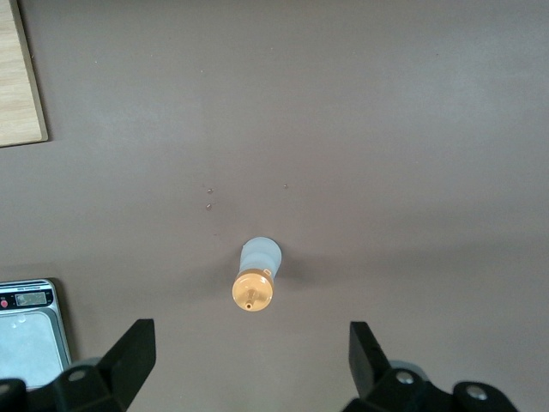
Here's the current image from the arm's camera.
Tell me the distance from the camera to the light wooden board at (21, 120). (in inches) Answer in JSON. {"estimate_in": 21.4}
